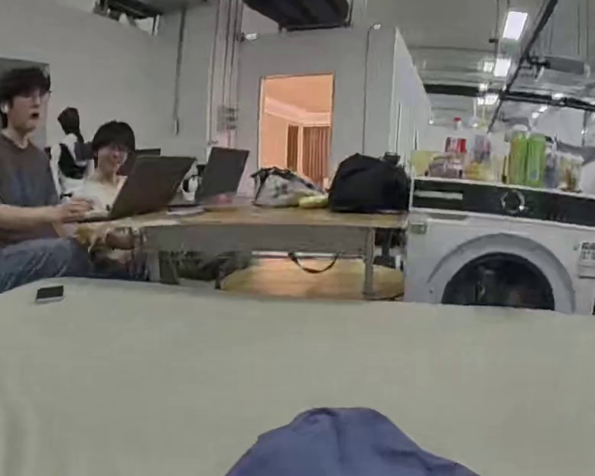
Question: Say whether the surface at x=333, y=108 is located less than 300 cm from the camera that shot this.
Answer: no

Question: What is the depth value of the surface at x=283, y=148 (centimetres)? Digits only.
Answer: 694.5

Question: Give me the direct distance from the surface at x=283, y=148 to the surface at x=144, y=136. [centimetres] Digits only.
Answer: 215.9

